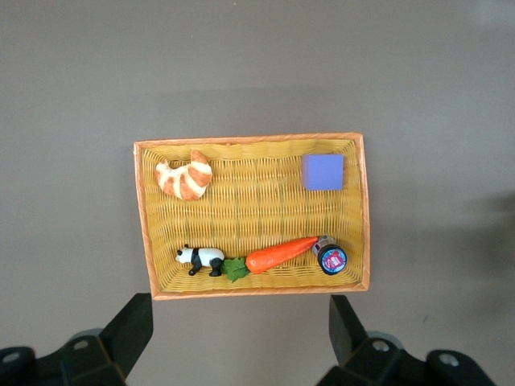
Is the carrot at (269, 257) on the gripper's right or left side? right
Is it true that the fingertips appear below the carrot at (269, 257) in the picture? yes
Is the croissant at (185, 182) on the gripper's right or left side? left
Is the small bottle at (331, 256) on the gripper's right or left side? right
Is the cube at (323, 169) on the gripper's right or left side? right
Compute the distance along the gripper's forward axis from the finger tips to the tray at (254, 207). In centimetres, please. 44.1
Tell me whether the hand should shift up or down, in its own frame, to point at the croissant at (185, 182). up
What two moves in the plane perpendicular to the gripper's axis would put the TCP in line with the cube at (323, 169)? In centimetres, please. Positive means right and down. 11.8, -7.6
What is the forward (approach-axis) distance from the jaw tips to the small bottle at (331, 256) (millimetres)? 360
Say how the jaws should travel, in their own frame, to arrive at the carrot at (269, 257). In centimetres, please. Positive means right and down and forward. 2.6, 8.9, 41.3
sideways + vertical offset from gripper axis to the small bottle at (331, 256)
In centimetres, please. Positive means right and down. 13.2, 7.2
